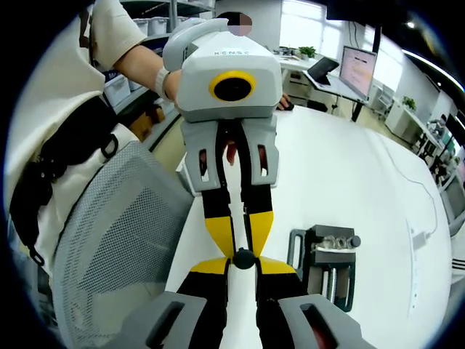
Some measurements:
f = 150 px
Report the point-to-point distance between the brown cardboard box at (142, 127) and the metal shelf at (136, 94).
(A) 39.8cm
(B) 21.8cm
(A) 39.8cm
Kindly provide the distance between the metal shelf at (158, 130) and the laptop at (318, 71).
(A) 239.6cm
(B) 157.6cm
(B) 157.6cm
